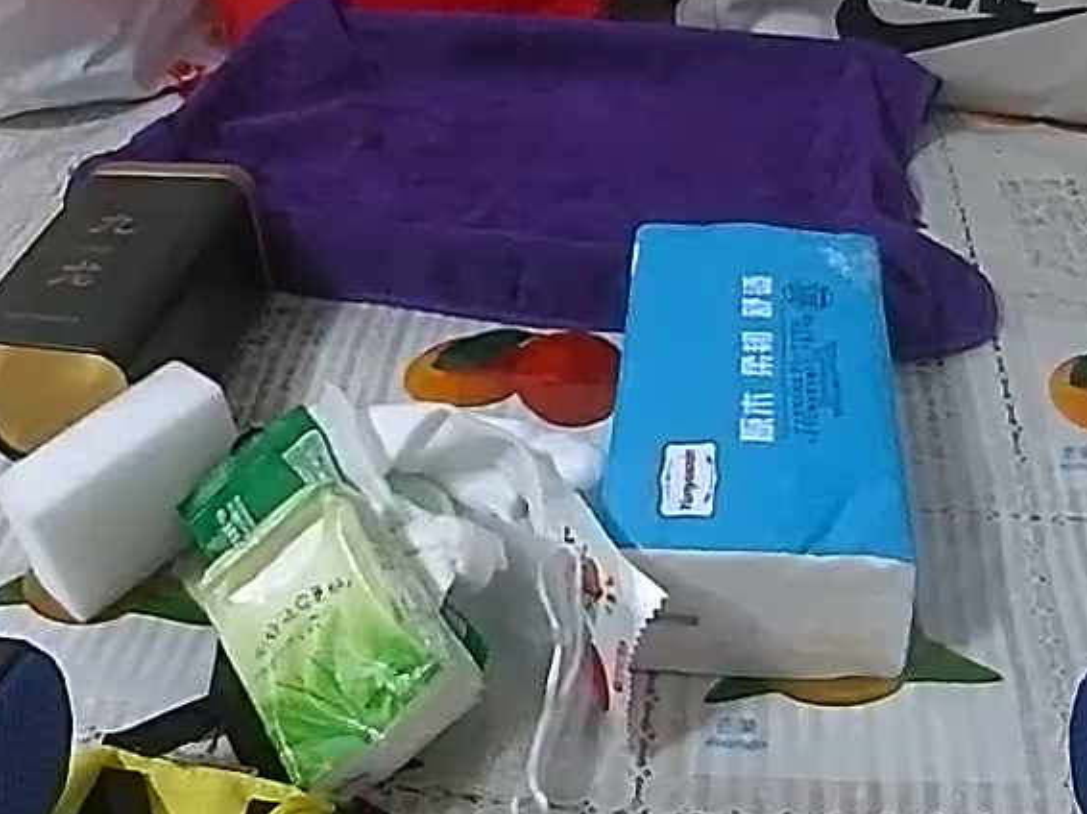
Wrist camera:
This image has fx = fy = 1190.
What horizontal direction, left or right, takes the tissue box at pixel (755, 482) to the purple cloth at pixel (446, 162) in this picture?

left

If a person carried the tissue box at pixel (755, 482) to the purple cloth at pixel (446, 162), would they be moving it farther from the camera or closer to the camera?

farther

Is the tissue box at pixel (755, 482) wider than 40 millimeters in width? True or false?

True.

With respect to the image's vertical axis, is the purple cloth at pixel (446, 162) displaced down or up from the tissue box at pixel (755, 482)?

up

